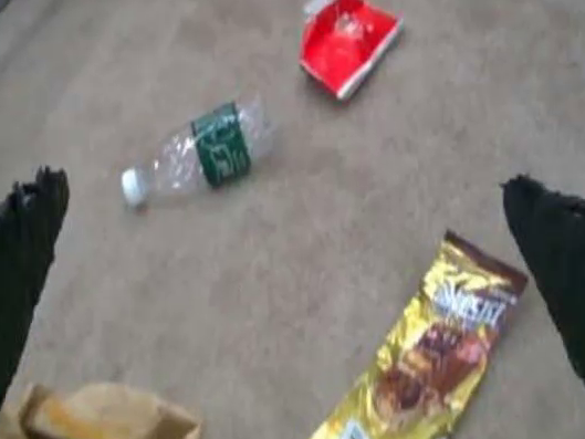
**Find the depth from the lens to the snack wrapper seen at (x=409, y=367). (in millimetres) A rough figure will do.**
444 millimetres.

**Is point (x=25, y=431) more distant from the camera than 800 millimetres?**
Nope.

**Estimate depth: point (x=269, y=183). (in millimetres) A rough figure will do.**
623 millimetres.

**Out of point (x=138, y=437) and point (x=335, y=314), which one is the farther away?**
Point (x=335, y=314).

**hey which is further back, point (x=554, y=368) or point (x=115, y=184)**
Point (x=115, y=184).

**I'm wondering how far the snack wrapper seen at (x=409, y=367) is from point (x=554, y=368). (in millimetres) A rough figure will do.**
107 millimetres.

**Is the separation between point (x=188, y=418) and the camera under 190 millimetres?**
Nope.

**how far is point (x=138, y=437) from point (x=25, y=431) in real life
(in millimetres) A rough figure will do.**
102 millimetres.

